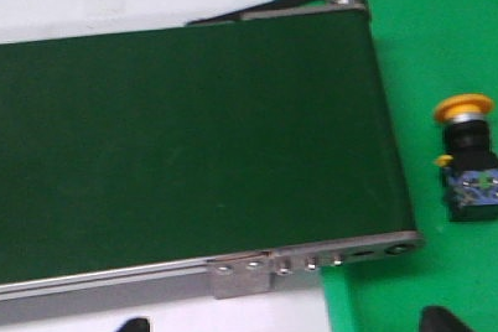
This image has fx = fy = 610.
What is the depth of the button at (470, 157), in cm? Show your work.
True size ~ 8.0 cm
Edges: (458, 96), (483, 221)
Apparent size = sqrt((483 - 458)**2 + (221 - 96)**2) = 127 px
Depth = focal length * true size / apparent size = 610 * 8.0 / 127 = 38.4 cm
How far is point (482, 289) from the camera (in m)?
0.368
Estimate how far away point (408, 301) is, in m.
0.362
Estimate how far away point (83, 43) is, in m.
0.352
